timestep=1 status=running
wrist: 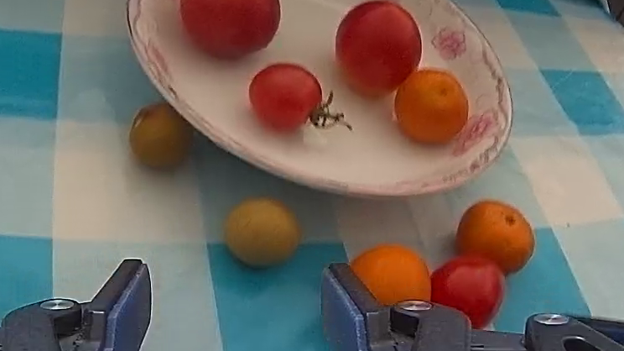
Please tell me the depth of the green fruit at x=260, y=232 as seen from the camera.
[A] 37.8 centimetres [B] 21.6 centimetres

[B] 21.6 centimetres

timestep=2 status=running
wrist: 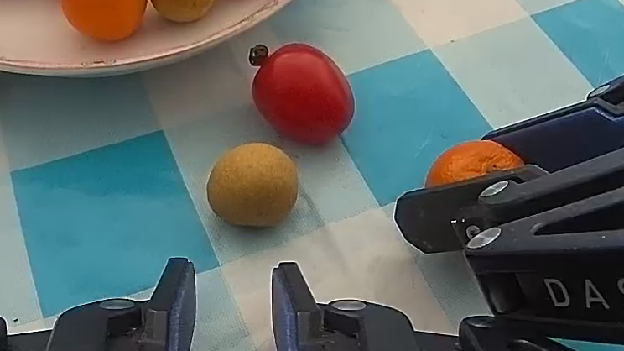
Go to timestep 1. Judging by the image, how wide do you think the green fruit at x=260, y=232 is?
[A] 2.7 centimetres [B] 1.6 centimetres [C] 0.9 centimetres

[A] 2.7 centimetres

